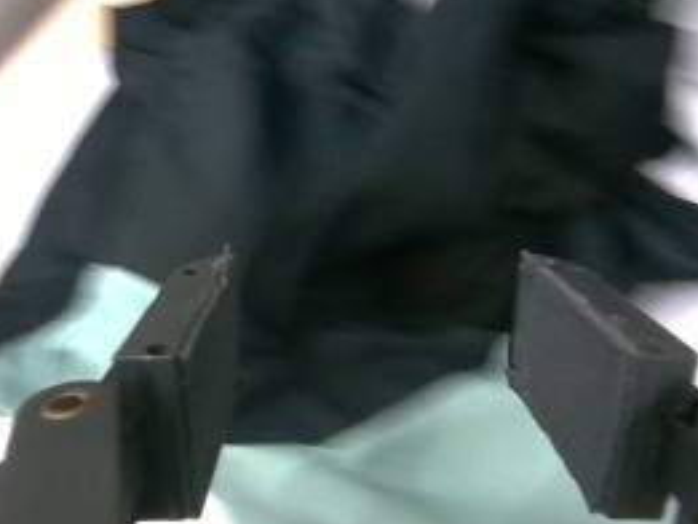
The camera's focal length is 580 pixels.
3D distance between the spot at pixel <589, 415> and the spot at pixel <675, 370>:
1.3 centimetres
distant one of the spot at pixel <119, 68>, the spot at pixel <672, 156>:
the spot at pixel <119, 68>
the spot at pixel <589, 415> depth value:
7.9 centimetres
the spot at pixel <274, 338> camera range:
19.9 centimetres
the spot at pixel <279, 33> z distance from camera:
28.7 centimetres
